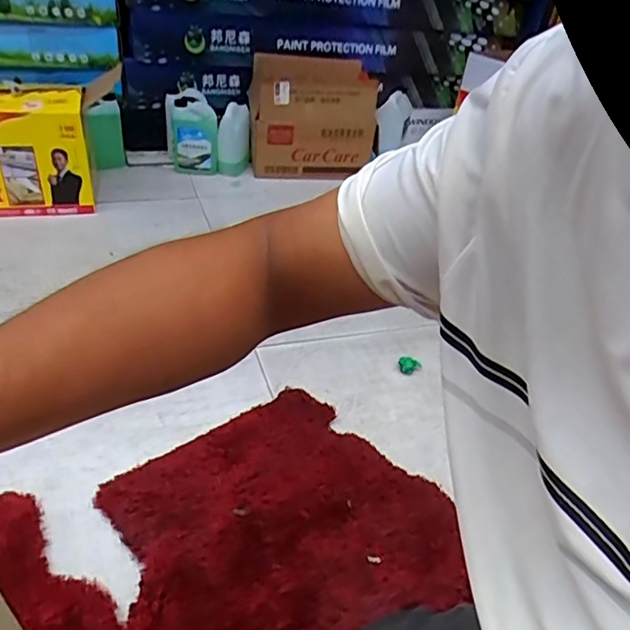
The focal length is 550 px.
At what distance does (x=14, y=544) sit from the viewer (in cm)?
77.2

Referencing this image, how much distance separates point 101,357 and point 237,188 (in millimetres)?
1602

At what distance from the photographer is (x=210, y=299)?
1.003 ft

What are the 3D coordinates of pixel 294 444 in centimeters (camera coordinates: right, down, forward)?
(-3.5, 22.6, 96.3)

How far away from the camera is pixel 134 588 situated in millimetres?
762

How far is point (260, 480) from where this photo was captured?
2.929 ft

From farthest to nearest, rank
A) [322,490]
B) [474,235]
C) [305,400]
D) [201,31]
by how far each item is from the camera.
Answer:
[201,31] → [305,400] → [322,490] → [474,235]

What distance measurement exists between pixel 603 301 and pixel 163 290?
214 millimetres

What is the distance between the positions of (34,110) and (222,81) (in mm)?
629

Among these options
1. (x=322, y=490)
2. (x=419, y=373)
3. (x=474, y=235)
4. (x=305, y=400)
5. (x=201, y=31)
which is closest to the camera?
(x=474, y=235)

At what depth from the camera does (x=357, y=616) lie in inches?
29.25

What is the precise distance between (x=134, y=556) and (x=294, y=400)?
1.264ft

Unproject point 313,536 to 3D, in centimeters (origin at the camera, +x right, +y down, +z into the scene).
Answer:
(-0.2, 32.7, 81.7)

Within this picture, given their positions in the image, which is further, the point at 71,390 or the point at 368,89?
the point at 368,89

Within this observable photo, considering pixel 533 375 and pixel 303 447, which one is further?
pixel 303 447

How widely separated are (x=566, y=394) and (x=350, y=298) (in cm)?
14.6

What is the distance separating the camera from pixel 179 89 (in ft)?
5.793

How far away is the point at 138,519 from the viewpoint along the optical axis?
2.726 ft

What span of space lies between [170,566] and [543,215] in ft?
2.184

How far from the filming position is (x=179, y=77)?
5.697 feet

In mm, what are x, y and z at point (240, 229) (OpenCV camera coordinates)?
(-49, -56, 365)

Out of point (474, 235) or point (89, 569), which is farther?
point (89, 569)

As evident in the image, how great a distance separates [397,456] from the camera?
97.9cm
